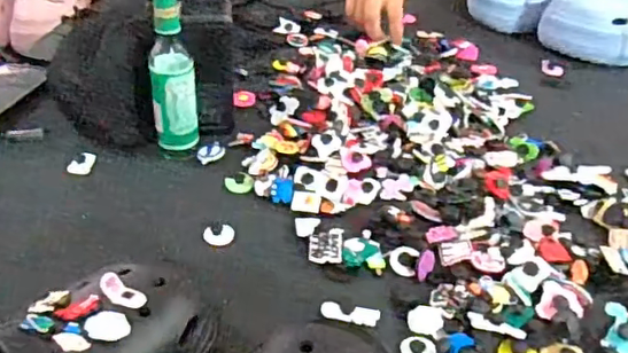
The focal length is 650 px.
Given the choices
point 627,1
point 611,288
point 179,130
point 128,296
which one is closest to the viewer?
point 128,296

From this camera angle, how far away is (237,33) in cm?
80.9

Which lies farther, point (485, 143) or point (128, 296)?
point (485, 143)

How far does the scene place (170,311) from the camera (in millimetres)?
382

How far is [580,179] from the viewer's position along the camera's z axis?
23.75 inches

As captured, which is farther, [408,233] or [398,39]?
[398,39]

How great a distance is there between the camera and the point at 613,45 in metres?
0.781

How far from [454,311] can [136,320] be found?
0.229 meters

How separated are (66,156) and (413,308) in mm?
375

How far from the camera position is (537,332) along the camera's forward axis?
0.471m

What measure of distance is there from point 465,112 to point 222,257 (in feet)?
1.008

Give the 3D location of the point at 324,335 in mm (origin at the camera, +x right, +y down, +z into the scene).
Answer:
(5, 88, 362)

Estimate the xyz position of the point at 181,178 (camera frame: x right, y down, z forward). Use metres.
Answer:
(-0.127, 0.002, 0.615)

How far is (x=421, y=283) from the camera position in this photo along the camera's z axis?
0.513m

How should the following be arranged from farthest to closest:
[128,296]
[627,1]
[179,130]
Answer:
1. [627,1]
2. [179,130]
3. [128,296]

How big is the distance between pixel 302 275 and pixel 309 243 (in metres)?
0.035

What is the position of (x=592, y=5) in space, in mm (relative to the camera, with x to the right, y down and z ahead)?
(322, -200, 791)

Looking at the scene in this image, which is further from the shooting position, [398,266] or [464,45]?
[464,45]

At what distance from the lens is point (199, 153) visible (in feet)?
2.045

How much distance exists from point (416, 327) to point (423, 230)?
3.90 inches

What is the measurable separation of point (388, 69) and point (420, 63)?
5.9cm

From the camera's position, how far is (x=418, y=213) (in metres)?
0.569

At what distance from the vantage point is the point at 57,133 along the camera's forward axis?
2.114ft
